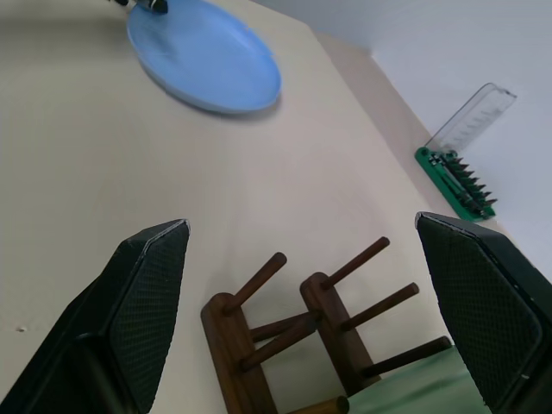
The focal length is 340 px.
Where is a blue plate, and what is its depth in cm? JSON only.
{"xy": [219, 49], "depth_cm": 44.5}
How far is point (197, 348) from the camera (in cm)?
21.9
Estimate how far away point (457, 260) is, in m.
0.080
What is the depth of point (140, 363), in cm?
6.7
